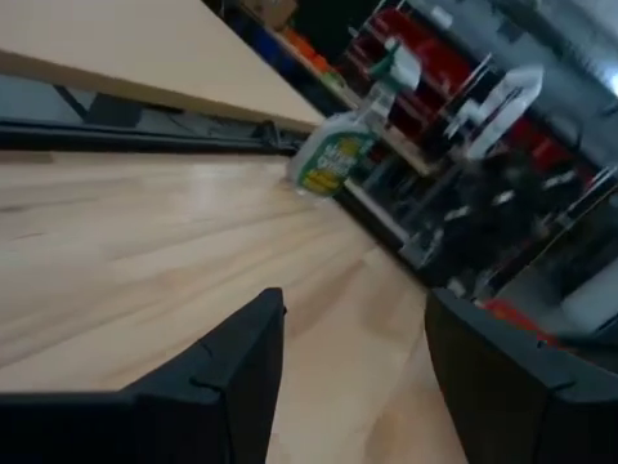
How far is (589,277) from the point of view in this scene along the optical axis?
13.863 feet

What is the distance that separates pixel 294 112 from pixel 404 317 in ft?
1.791

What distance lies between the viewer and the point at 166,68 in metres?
0.620

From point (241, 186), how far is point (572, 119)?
178.29 inches

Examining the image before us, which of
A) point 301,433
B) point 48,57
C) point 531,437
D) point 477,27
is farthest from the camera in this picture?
point 477,27

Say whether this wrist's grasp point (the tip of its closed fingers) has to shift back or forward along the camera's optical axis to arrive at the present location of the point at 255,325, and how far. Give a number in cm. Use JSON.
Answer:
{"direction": "back", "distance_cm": 2.8}

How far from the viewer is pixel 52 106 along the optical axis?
407 millimetres

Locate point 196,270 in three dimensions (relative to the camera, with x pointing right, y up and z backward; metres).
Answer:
(-0.105, -0.036, -0.393)

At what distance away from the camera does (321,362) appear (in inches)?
16.11

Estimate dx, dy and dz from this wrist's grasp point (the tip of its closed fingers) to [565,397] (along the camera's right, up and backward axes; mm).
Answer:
(21, -3, 53)

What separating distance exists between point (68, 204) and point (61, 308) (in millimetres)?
110

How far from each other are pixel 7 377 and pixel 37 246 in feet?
0.343

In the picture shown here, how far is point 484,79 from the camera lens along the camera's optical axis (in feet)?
13.296

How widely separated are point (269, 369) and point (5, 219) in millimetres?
303

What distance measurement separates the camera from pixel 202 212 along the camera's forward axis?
18.72 inches

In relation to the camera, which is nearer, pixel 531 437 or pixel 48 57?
pixel 531 437

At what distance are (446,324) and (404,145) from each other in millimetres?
3100

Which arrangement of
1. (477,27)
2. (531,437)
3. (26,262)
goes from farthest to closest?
(477,27) → (26,262) → (531,437)

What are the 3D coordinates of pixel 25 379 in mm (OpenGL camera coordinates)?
(-157, -82, -233)

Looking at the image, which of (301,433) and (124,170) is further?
(124,170)

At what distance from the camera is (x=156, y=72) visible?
1.907 ft

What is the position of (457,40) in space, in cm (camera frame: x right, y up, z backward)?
(145.2, 186.4, -400.9)

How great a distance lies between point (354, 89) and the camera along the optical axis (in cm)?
316.5

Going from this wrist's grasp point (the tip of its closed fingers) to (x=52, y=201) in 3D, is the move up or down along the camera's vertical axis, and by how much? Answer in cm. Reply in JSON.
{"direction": "up", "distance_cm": 4.4}

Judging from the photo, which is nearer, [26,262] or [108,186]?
[26,262]

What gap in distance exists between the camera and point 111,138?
0.434 metres

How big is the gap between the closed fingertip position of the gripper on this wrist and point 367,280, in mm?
523
